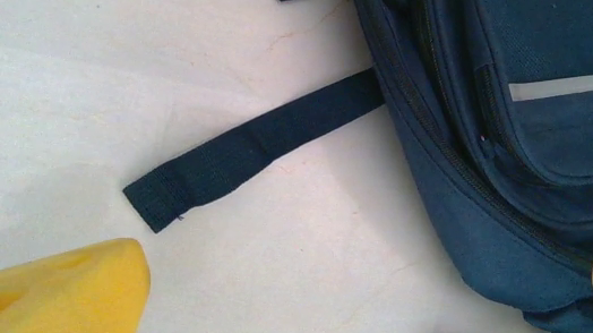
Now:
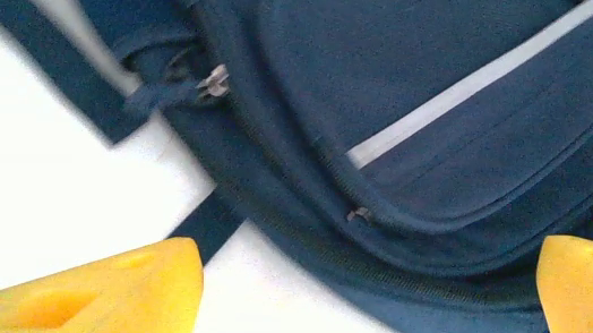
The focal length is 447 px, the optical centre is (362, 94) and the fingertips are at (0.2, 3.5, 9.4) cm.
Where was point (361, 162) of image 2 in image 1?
[513, 97]
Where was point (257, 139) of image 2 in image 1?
[429, 46]
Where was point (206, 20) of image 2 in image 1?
out of view
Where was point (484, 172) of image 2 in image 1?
[582, 152]
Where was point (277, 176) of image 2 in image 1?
[432, 83]
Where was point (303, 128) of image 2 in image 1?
[474, 52]
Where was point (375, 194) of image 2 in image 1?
[518, 126]
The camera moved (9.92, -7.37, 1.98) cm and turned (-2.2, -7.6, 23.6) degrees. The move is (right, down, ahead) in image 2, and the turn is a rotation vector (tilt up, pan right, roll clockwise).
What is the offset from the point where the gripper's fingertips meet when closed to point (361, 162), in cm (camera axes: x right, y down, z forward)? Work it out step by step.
Same point in image 1: (513, 97)
Lens distortion: small
With the camera's turn undone = (513, 97) rotated by (2.2, 7.6, -23.6) degrees = (566, 3)
Disparity in x = 566 − 361 = 205 px
Pixels from centre = 566 − 362 = 204 px
Depth = (focal length × move right − pixels from centre × move ahead) / disparity = (447 × 9.92 − 204 × 1.98) / 205 = (4434.24 − 403.92) / 205 = 4030.32 / 205 = 19.7 cm
Right of the camera = (x − centre x) × depth / focal length = (361 − 362) × 19.7 / 447 = 0.0 cm
Down from the camera = (y − centre y) × depth / focal length = (162 − 94) × 19.7 / 447 = 3.0 cm
From the fingertips = (right, down, depth) − fingertips = (0.0, 3.0, 19.7) − (0.2, 3.5, 9.4) = (-0.2, -0.5, 10.3) cm
Between the fingers? no
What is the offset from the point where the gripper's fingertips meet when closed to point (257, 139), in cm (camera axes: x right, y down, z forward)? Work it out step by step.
Same point in image 1: (429, 46)
Lens distortion: small
With the camera's turn undone = (429, 46) rotated by (2.2, 7.6, -23.6) degrees = (461, -8)
Disparity in x = 461 − 257 = 204 px
Pixels from centre = 461 − 362 = 99 px
Depth = (focal length × move right − pixels from centre × move ahead) / disparity = (447 × 9.92 − 99 × 1.98) / 204 = (4434.24 − 196.02) / 204 = 4238.22 / 204 = 20.8 cm
Right of the camera = (x − centre x) × depth / focal length = (257 − 362) × 20.8 / 447 = -4.9 cm
Down from the camera = (y − centre y) × depth / focal length = (139 − 94) × 20.8 / 447 = 2.1 cm
From the fingertips = (right, down, depth) − fingertips = (-4.9, 2.1, 20.8) − (0.2, 3.5, 9.4) = (-5.1, -1.4, 11.4) cm
Between the fingers? no
